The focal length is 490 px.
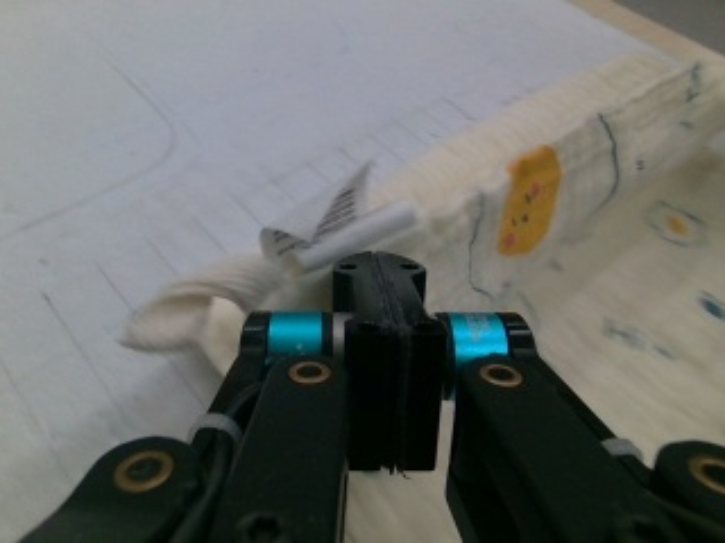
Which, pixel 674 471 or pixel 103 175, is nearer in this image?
pixel 674 471

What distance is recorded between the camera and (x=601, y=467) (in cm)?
5.6

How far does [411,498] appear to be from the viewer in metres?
0.14

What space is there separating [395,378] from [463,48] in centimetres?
29.5

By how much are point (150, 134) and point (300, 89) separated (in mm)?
83

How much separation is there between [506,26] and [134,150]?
276 millimetres

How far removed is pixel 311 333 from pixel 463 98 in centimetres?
23.7

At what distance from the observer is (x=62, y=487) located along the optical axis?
124 millimetres

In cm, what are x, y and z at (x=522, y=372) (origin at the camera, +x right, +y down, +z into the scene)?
(2.3, 1.5, 7.4)

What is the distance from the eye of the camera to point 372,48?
298 millimetres

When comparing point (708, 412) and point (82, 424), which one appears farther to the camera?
point (708, 412)

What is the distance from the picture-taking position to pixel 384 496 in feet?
0.47

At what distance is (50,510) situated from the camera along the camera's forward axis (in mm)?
120

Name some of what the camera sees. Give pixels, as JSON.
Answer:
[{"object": "cloth", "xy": [574, 191]}, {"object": "white care label", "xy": [338, 220]}]

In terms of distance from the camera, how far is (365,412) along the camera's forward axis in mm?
80

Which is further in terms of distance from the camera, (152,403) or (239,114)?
(239,114)

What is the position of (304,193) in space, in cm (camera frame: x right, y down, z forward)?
(-2.5, -3.4, 21.0)

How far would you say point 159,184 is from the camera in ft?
0.64
